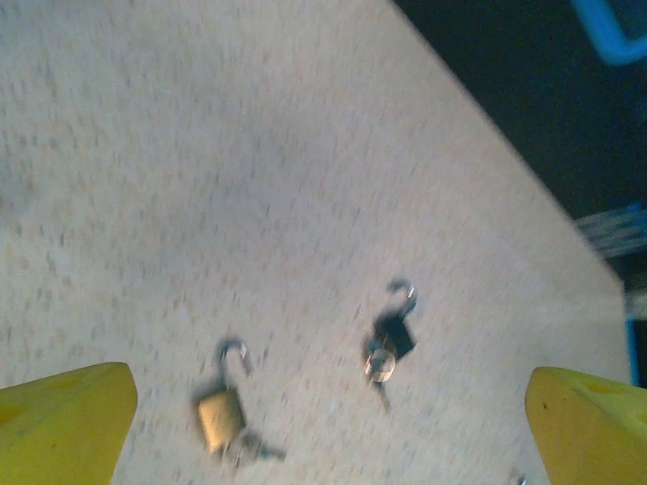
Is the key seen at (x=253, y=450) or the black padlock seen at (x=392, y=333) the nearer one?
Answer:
The key.
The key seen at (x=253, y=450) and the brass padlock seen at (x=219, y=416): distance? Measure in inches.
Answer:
Around 1.3 inches.
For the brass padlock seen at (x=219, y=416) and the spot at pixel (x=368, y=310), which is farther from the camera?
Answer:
The spot at pixel (x=368, y=310).
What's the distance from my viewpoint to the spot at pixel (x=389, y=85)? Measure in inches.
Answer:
Around 15.6 inches.
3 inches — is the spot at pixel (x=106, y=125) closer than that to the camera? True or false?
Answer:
False.
